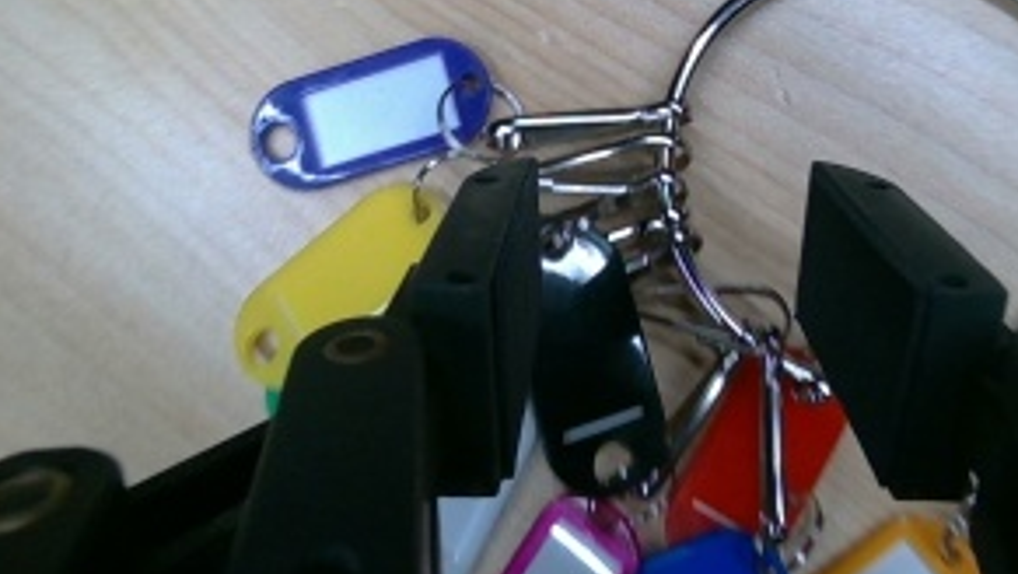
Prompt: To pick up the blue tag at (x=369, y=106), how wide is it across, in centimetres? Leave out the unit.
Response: 2.0

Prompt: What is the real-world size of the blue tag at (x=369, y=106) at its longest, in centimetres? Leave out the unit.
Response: 4.7

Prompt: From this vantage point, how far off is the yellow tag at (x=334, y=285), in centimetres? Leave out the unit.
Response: 14.0

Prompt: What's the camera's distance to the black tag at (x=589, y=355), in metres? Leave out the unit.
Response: 0.126

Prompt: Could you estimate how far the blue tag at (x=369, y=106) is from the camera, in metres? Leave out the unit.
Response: 0.142

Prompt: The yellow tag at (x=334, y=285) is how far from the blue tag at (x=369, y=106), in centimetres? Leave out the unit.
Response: 3.4

